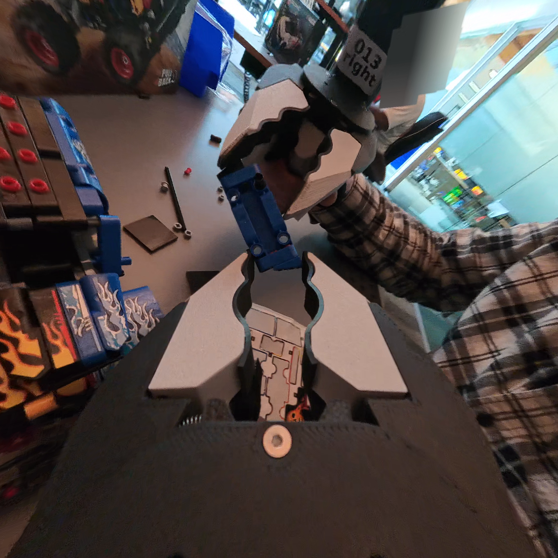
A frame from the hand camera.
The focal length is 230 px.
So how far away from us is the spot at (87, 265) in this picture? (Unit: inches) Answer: 4.6 inches
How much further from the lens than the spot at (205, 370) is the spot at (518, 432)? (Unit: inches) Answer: 5.3 inches
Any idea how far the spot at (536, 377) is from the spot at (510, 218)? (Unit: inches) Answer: 146.9 inches
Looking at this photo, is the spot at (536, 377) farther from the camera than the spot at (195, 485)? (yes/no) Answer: yes
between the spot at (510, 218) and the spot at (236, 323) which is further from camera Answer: the spot at (510, 218)
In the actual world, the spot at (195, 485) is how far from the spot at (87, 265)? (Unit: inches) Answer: 4.6 inches
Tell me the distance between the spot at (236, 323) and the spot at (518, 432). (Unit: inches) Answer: 10.9 inches
